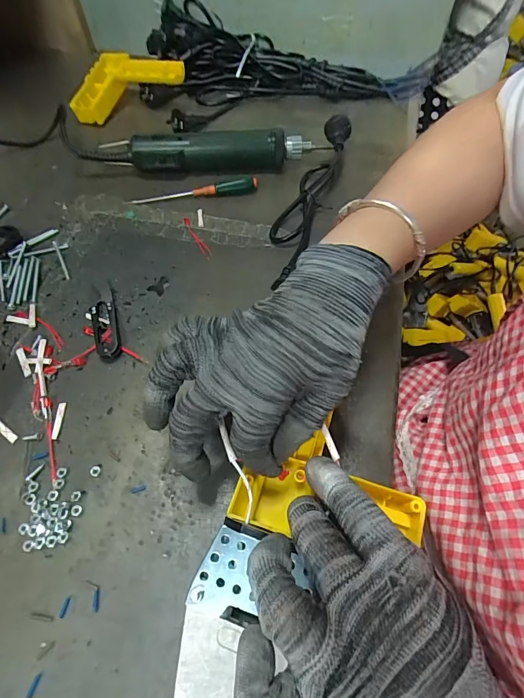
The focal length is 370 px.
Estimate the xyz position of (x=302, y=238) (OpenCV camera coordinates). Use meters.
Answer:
(0.044, -0.119, 0.397)

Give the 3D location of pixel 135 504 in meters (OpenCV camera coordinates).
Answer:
(-0.088, 0.108, 0.255)

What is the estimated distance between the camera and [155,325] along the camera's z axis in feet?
1.112

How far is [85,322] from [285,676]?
301 millimetres

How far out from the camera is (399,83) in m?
0.577

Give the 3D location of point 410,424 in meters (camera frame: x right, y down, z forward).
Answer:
(0.138, 0.070, 0.342)

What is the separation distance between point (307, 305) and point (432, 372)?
24.9cm

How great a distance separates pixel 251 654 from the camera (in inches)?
6.20

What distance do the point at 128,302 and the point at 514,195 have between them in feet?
1.085

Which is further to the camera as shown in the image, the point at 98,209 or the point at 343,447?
the point at 98,209

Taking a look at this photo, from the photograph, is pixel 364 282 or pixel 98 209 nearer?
pixel 364 282

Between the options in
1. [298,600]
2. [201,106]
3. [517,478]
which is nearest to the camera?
[298,600]

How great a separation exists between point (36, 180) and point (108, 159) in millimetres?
97

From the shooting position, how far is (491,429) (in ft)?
0.694

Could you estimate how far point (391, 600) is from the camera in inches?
6.04

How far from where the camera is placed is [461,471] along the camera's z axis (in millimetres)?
262

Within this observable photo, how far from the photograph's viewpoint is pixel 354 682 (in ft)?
0.488

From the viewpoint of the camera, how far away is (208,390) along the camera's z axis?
7.95 inches

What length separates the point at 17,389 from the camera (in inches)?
11.86

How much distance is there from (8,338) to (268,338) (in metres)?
0.269

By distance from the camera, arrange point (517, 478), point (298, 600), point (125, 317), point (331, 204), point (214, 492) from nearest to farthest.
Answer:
point (298, 600), point (517, 478), point (214, 492), point (125, 317), point (331, 204)

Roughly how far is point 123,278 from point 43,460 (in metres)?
0.183

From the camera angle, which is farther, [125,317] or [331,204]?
[331,204]
